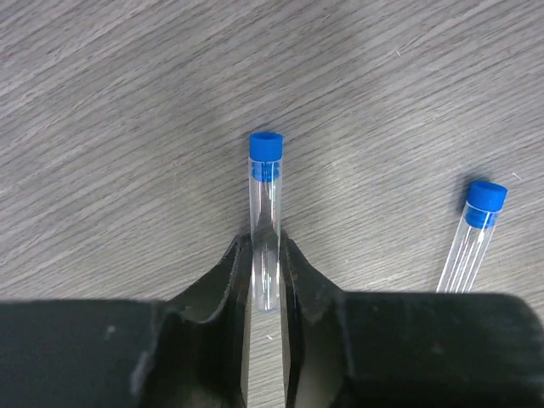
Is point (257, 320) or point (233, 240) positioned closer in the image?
point (233, 240)

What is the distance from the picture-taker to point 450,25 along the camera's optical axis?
0.114 metres

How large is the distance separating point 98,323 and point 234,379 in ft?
0.146

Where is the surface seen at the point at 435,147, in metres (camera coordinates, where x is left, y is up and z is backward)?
(-0.065, 0.023, -0.132)

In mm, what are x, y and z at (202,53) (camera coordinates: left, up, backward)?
(25, 55, -119)

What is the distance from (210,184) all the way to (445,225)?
0.104 m

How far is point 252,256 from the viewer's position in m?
0.125

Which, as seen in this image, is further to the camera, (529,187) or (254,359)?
(254,359)

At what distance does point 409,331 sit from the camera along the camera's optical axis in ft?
0.106

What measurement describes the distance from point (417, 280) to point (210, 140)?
115mm

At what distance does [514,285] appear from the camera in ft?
0.523

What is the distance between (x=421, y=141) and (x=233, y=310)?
0.101 meters

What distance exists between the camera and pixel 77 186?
5.58 inches

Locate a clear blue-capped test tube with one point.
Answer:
(265,195)

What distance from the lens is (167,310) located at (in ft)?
0.115

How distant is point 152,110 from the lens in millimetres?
128

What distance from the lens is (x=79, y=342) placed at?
3.1 cm

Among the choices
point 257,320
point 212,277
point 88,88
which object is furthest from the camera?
point 257,320
